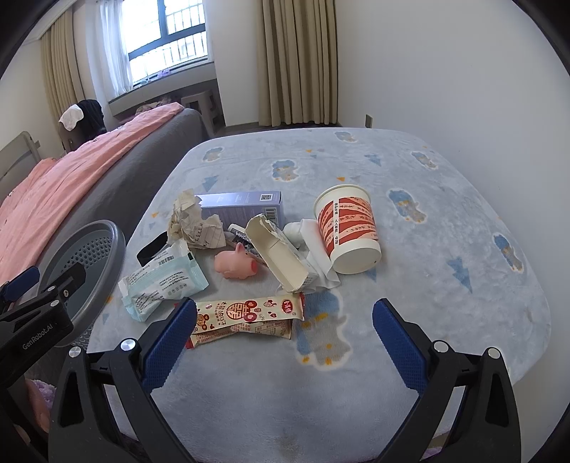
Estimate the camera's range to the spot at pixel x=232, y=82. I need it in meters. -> 1.561 meters
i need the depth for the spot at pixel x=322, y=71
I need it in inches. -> 55.3 inches
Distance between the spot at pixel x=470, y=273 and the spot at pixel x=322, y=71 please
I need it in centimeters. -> 186.8 centimeters
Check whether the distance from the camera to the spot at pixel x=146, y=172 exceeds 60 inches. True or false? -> False
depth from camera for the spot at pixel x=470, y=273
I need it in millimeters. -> 211 millimeters
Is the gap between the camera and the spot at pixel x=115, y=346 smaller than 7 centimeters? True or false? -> False
